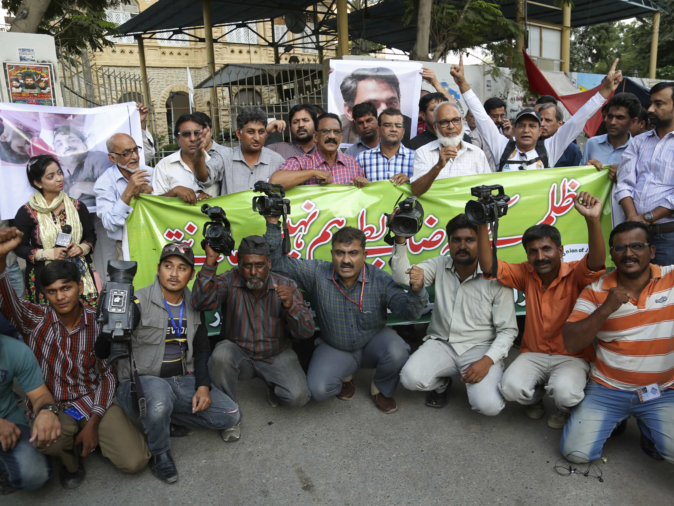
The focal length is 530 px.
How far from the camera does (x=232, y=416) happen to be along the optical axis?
11.4ft

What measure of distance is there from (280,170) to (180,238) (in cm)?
101

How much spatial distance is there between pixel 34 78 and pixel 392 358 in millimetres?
5476

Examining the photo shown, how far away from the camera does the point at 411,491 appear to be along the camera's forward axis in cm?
292

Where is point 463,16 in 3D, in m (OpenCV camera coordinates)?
(2.40, -4.48, 9.94)

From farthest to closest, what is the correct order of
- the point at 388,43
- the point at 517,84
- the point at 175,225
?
the point at 388,43 → the point at 517,84 → the point at 175,225

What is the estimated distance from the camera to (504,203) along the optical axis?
10.7 feet

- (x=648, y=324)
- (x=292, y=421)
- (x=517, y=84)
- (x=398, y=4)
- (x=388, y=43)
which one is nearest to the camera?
(x=648, y=324)

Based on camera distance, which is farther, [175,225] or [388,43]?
[388,43]

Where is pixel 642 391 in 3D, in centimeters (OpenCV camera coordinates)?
(182, 82, 310)

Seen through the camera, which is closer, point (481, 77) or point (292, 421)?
point (292, 421)

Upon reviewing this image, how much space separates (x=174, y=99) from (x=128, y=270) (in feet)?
81.9

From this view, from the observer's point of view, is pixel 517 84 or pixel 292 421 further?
pixel 517 84

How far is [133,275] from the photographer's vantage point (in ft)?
9.89

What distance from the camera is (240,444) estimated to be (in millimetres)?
3465

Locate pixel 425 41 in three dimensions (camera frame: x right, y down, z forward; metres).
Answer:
(1.57, -3.72, 9.25)

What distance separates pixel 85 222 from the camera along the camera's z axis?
427cm

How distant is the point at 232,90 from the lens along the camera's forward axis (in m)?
22.0

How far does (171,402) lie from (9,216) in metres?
2.52

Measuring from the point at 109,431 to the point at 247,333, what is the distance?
108cm

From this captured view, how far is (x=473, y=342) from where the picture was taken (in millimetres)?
3872

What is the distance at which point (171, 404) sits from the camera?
3.30m

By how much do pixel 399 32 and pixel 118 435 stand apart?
1755cm
